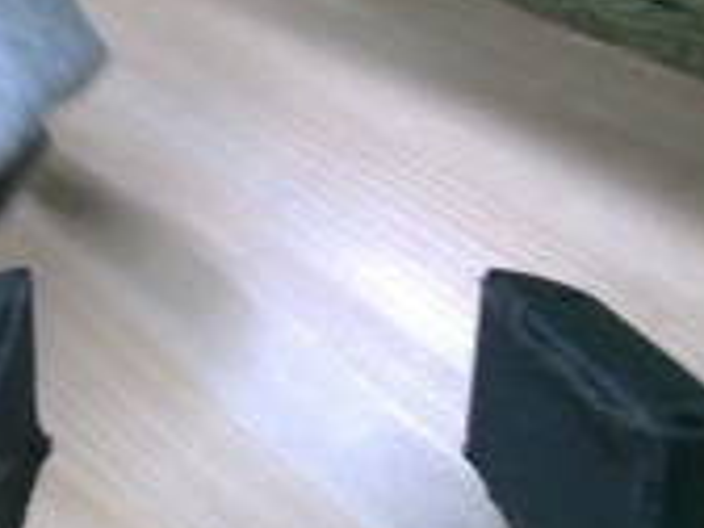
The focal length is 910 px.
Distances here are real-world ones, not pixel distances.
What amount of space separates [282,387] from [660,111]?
0.078m

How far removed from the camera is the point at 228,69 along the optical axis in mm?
189

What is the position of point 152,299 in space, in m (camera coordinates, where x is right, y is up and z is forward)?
(-0.037, -0.007, 0.163)

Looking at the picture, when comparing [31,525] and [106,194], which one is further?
[106,194]

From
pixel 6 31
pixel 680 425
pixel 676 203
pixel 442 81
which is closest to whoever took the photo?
pixel 680 425

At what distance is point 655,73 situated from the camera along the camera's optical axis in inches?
6.61

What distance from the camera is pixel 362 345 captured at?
15.2 cm

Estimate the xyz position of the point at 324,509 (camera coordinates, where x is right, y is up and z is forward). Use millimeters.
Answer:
(-5, -37, 139)

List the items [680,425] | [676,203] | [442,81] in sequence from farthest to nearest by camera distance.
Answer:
[442,81]
[676,203]
[680,425]

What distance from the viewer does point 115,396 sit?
155 mm

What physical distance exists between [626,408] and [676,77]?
0.106 meters

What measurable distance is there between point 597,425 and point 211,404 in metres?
0.086

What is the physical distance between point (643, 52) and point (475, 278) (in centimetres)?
5.1

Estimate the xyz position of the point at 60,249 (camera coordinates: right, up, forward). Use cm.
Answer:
(-5.8, 0.3, 17.4)

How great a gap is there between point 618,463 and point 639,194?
0.089 meters

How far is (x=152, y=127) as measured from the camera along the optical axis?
185 millimetres

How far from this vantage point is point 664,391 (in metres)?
0.076

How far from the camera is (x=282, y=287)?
0.525 feet

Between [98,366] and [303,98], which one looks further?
[303,98]

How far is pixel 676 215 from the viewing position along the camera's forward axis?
15.4 cm

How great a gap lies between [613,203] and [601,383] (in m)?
0.084

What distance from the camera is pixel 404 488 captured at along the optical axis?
0.455 feet

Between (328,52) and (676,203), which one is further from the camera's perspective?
(328,52)
